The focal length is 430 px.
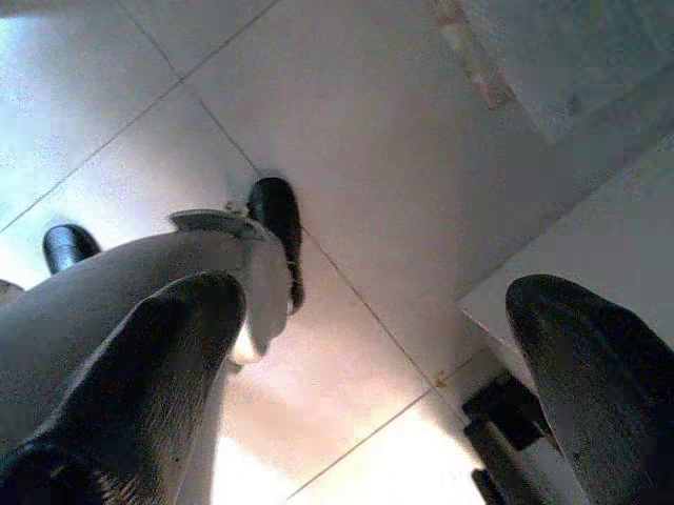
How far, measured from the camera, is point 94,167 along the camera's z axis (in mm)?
554

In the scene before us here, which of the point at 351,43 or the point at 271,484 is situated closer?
the point at 351,43

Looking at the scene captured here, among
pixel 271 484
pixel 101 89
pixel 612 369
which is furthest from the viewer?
pixel 271 484

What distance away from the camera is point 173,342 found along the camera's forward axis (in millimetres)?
70

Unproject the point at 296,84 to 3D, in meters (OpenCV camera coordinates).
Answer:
(-0.053, -0.212, 0.553)

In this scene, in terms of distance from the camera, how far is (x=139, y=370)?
63 mm

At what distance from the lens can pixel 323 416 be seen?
0.67 m

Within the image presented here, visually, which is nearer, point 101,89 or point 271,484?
point 101,89

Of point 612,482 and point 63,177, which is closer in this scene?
point 612,482

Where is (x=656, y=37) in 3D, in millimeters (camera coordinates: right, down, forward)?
(415, -274, 556)

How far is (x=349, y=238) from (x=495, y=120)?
25.6 centimetres

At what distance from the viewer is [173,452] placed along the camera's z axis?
0.07 metres

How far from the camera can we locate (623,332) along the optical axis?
0.07 m

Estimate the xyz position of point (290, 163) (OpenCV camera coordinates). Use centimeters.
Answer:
(-6.4, -11.4, 57.7)

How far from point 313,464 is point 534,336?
0.68 metres

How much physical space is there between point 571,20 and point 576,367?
0.61m

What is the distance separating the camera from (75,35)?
521 millimetres

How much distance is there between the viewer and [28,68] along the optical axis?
525 millimetres

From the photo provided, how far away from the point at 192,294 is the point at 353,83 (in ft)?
1.73

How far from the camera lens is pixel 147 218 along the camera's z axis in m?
0.58

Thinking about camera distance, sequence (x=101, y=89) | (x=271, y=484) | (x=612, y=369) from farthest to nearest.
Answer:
(x=271, y=484)
(x=101, y=89)
(x=612, y=369)

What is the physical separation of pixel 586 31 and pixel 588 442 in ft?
2.06

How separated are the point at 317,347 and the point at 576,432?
577mm
